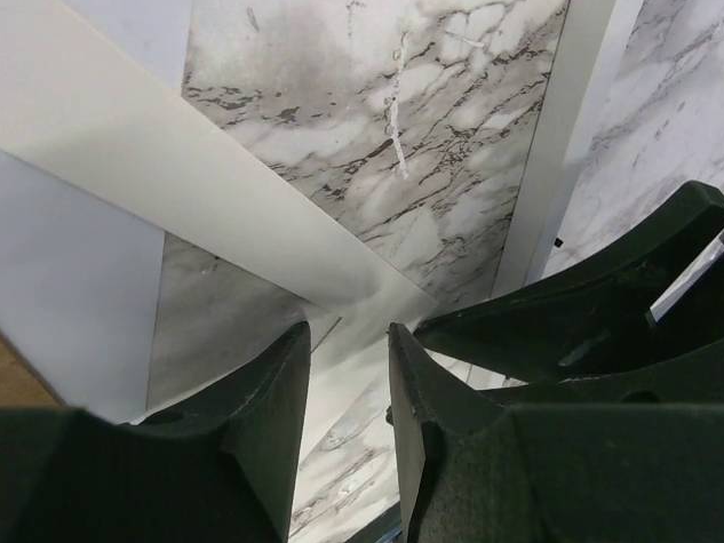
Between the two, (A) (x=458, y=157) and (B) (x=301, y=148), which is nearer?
(B) (x=301, y=148)

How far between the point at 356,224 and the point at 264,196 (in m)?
0.035

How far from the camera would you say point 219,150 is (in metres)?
0.098

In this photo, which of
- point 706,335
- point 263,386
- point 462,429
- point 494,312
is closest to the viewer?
point 462,429

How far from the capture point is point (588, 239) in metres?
0.266

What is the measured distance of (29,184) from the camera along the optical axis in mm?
80

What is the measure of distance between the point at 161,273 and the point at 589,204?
0.216m

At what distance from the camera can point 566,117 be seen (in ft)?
0.505

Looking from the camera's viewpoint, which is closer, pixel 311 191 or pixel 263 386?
pixel 263 386

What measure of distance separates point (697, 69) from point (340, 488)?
0.956 feet

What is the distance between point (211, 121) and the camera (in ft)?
0.308

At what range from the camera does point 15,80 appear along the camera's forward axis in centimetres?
7.1

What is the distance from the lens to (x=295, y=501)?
0.228 metres

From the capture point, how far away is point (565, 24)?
0.142 meters

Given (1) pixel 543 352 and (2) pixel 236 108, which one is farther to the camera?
(1) pixel 543 352

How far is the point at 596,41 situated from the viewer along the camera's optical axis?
5.36 inches

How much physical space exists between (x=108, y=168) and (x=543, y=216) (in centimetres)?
15.5

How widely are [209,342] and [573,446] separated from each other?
0.374ft

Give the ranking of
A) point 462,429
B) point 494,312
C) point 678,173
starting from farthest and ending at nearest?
1. point 678,173
2. point 494,312
3. point 462,429

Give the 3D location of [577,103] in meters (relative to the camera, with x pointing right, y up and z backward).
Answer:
(0.072, 0.057, -0.149)

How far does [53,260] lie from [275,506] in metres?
0.074

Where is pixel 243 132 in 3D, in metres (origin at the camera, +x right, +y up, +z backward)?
(-0.026, 0.031, -0.099)

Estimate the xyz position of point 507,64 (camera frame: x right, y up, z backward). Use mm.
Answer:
(45, 64, -138)
